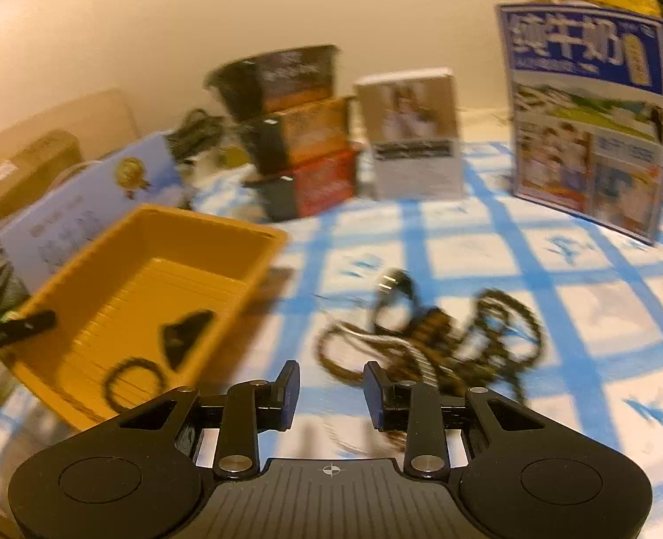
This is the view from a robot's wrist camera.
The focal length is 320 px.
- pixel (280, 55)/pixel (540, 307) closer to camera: pixel (540, 307)
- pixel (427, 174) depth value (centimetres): 42.9
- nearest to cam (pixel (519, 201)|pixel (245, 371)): pixel (245, 371)
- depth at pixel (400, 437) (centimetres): 17.6
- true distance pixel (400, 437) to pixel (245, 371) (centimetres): 13.9
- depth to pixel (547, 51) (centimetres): 25.8
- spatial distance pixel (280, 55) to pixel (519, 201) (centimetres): 37.8
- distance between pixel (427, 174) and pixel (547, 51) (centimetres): 24.7
